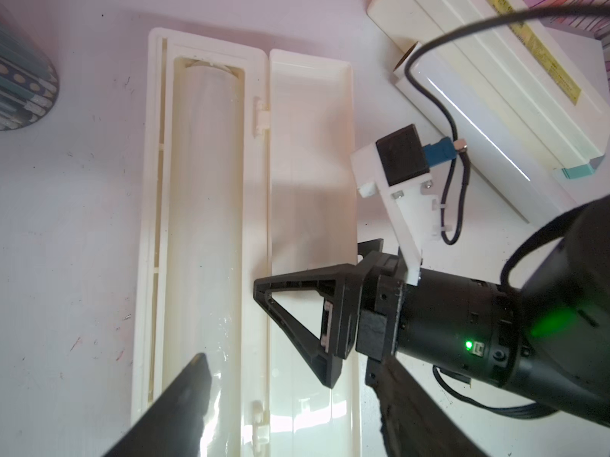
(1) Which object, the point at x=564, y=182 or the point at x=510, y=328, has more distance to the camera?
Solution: the point at x=564, y=182
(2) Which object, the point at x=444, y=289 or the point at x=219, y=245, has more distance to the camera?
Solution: the point at x=219, y=245
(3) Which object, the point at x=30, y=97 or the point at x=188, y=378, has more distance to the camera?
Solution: the point at x=30, y=97
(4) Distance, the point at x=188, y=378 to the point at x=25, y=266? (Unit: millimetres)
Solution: roughly 241 mm
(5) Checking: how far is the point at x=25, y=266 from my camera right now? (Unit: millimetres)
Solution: roughly 206 mm
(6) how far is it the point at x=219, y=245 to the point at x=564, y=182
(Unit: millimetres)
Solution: roughly 574 mm
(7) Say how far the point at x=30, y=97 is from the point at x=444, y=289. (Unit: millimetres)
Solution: roughly 343 mm
